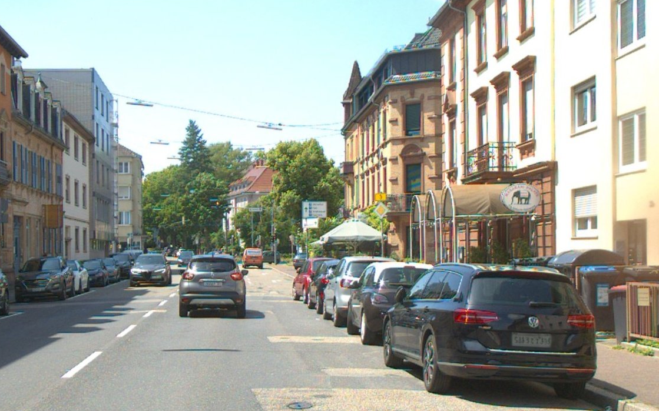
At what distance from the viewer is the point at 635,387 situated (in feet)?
36.8

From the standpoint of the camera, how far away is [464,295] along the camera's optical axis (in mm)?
10377

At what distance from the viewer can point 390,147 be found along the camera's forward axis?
57.1m

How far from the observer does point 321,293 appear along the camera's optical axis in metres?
26.2

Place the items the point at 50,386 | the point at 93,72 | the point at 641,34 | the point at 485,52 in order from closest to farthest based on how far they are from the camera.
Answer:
the point at 50,386 → the point at 641,34 → the point at 485,52 → the point at 93,72

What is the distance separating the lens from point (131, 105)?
152 ft

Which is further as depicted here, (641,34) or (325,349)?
(641,34)

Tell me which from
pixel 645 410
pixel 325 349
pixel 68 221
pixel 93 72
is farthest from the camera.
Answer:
pixel 93 72

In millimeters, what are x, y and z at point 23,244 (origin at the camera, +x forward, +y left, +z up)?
(47006, 15451, -1882)

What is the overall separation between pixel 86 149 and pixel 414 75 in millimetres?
26571

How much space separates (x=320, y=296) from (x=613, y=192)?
26.2 feet

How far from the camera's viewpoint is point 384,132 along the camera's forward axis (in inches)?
2347

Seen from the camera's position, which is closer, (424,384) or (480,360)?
(480,360)

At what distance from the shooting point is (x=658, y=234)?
21.7 metres

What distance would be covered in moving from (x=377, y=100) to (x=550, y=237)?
3408 cm

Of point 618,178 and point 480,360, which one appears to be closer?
point 480,360

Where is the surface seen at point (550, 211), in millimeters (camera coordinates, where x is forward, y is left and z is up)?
(28586, -6477, -181)

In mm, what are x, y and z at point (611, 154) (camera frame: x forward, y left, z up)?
(24449, -6996, 1181)

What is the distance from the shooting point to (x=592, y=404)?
10.8 meters

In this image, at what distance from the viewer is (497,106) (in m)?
34.3

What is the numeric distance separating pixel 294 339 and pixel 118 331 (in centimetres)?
386

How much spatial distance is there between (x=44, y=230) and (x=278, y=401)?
4516cm

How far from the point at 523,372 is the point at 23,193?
4063cm
